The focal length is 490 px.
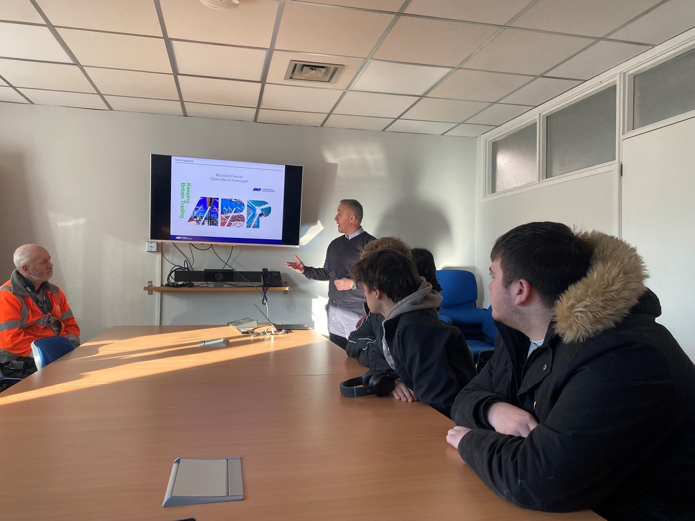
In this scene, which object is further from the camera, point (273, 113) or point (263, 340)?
point (273, 113)

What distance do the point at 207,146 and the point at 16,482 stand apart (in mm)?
4415

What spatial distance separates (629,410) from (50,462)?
1245 mm

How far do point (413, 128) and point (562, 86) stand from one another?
1651 mm

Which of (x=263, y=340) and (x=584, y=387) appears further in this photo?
(x=263, y=340)

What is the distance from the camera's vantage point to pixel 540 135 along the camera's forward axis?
454cm

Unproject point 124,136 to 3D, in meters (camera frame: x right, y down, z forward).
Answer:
(-2.22, -1.24, 4.89)

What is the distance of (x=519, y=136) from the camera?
16.3ft

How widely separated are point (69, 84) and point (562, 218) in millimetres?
4335

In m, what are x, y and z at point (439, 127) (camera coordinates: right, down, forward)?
(0.98, -1.43, 5.27)

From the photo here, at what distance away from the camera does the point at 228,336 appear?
312 cm

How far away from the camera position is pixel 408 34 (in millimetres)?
3141

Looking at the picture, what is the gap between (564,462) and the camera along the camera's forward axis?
3.03ft

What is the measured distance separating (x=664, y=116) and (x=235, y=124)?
379 cm

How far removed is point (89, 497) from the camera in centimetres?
96

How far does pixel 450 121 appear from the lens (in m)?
5.05

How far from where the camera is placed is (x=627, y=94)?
357cm

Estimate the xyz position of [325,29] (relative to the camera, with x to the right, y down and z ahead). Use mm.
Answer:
(-137, -1455, 3096)

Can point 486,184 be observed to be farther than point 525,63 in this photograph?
Yes

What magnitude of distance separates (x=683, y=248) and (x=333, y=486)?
306 cm

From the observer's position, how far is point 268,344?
2.83 meters

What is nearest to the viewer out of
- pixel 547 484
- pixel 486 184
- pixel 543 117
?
pixel 547 484

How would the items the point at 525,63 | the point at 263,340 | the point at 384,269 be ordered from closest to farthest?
the point at 384,269
the point at 263,340
the point at 525,63
